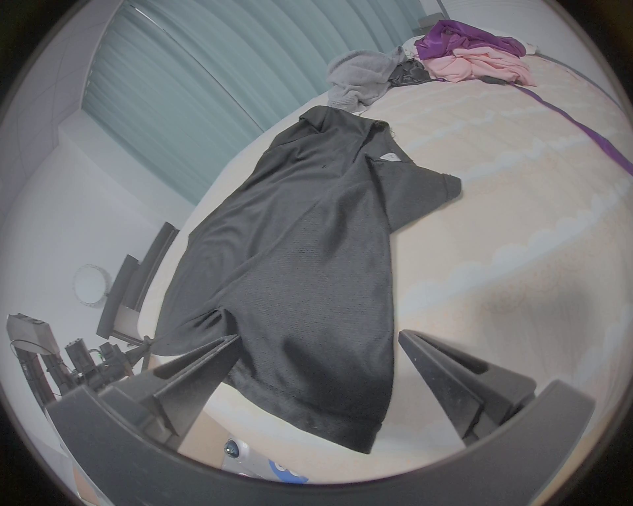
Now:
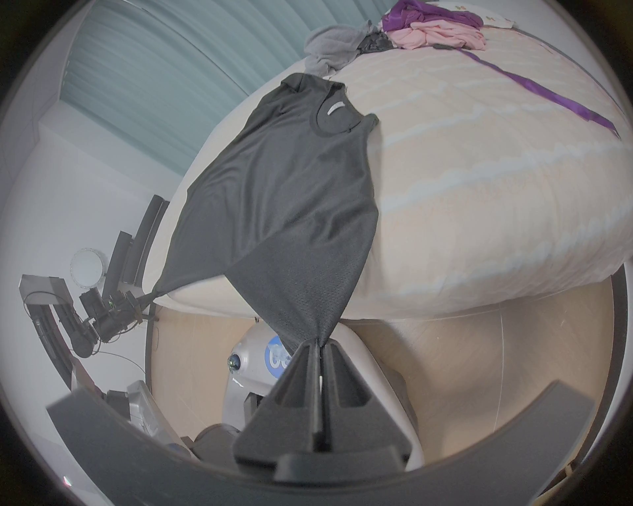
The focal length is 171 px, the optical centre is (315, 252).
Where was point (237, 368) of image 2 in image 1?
[236, 455]
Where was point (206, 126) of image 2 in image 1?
[221, 159]
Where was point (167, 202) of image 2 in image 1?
[176, 232]
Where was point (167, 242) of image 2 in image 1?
[163, 293]
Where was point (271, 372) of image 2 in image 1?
[276, 473]
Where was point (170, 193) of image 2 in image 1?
[180, 223]
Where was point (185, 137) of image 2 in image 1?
[199, 168]
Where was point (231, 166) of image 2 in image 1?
[233, 225]
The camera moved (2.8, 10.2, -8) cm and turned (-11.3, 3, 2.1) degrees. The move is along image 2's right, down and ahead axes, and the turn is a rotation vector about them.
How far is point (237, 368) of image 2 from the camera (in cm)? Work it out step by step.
Match in image 1: (236, 455)
Lens distortion: too large to triangulate
Depth ≈ 34.8 cm
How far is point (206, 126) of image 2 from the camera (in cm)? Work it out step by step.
Match in image 1: (221, 159)
Lens distortion: too large to triangulate
Depth ≈ 139.6 cm
